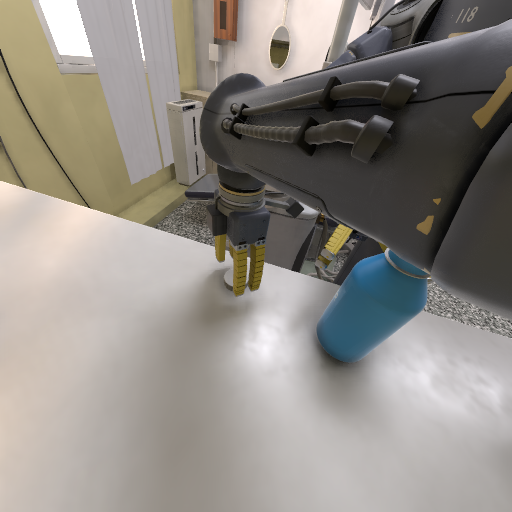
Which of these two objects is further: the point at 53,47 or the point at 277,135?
the point at 53,47

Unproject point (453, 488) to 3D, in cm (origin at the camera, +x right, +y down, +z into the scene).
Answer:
(23.2, 27.3, 24.3)

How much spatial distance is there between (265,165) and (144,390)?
1.034 ft

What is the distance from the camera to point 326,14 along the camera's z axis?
1681 mm

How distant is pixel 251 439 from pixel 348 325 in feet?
0.611

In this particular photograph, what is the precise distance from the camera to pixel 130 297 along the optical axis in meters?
0.370

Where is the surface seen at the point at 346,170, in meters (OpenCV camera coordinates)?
(0.035, -0.033, 0.079)

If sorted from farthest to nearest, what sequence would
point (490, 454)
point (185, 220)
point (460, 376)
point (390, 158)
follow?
point (185, 220)
point (460, 376)
point (490, 454)
point (390, 158)

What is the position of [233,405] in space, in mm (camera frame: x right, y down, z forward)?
(-30, 199, 274)

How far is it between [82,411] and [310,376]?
0.300m

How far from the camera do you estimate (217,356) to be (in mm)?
316

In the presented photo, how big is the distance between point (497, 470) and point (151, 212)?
2.112 metres

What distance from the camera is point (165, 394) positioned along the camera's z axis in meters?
0.274

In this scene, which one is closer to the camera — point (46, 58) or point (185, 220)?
point (46, 58)

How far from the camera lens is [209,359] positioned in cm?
31.1

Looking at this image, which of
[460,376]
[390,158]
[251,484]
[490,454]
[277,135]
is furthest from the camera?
[460,376]

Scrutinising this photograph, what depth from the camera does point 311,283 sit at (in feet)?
1.466

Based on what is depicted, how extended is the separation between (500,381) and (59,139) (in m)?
2.002

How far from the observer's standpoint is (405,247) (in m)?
0.069

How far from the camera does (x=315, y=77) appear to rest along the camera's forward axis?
0.101m

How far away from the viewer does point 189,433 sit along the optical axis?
0.816 ft

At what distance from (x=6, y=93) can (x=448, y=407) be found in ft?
6.160

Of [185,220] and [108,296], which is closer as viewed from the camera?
[108,296]
